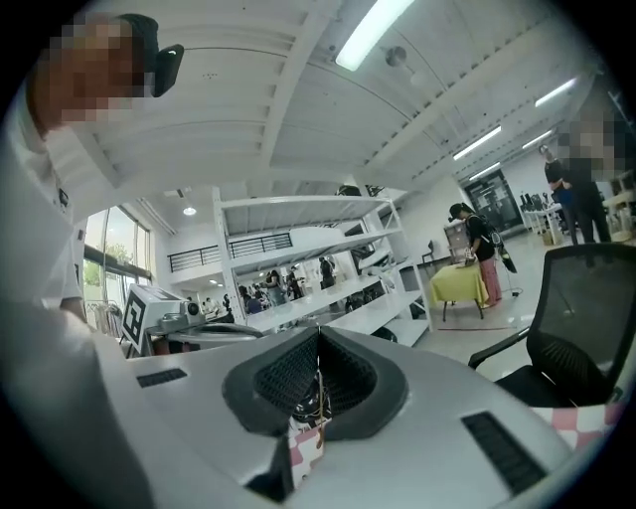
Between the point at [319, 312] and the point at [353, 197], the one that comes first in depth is the point at [353, 197].
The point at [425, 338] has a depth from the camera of 1.53 metres.
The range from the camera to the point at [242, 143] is 1.46 metres.
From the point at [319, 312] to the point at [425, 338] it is 2.72 metres.
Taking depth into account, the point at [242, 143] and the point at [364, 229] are 2.12 metres apart.
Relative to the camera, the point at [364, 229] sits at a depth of 2.40 metres.
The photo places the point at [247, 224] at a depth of 1.32 metres.
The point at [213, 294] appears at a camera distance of 7.08 metres.
